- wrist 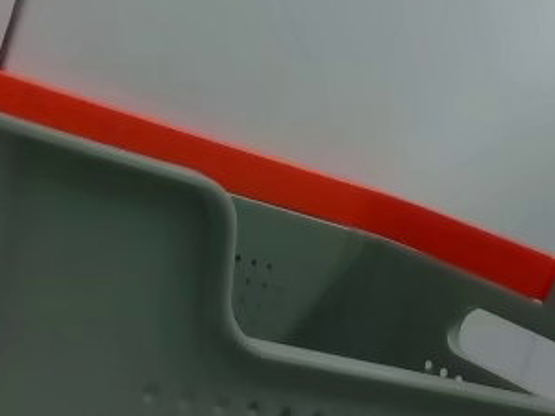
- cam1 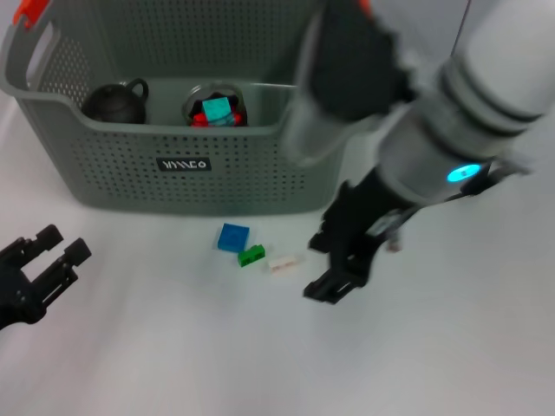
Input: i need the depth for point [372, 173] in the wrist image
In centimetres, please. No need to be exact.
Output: around 63 cm
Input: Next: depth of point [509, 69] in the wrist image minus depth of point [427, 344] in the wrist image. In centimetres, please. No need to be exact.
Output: around 10 cm
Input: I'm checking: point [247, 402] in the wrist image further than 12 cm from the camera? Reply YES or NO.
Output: YES
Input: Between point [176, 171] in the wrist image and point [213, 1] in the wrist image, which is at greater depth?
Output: point [213, 1] in the wrist image
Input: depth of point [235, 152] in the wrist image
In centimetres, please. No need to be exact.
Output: around 56 cm
